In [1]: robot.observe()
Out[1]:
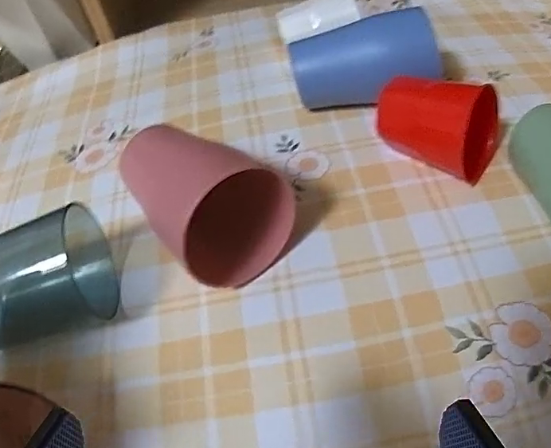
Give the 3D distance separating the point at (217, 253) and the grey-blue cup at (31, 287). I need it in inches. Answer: 4.2
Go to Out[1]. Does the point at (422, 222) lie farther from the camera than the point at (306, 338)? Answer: Yep.
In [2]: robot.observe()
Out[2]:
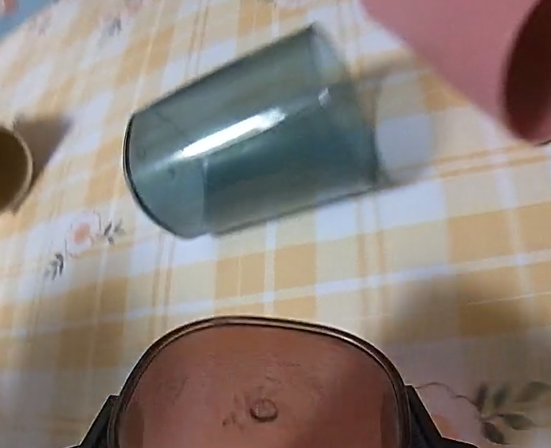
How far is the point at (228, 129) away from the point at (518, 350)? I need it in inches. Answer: 5.2
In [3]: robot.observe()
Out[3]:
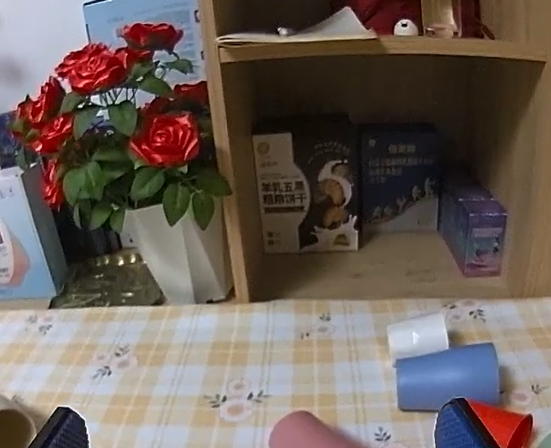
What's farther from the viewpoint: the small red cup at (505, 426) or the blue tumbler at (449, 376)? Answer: blue tumbler
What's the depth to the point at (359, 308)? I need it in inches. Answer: 26.4
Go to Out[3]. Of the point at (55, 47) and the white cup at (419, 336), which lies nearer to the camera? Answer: white cup at (419, 336)
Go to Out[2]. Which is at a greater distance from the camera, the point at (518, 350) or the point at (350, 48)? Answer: point at (350, 48)
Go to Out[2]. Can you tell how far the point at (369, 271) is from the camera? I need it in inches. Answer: 7.7
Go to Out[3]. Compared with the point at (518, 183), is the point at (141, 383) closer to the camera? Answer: Yep.
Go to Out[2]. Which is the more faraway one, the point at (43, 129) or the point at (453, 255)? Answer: point at (43, 129)
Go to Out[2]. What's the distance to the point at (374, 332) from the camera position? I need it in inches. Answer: 7.2
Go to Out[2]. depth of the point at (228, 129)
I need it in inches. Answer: 7.1
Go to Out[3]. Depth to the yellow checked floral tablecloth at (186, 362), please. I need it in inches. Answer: 23.0
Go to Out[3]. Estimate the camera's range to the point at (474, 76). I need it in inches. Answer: 32.4
